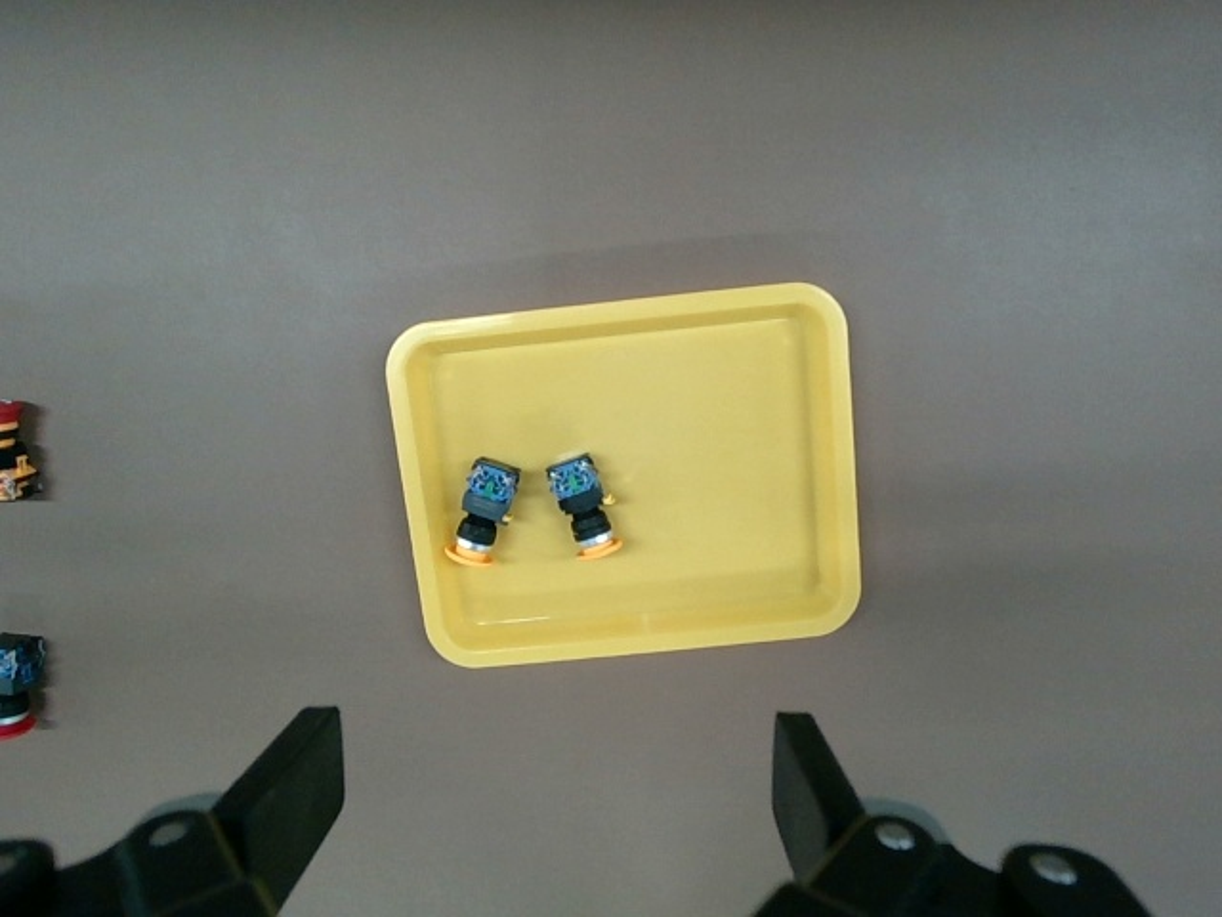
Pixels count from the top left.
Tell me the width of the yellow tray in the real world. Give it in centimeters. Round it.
33

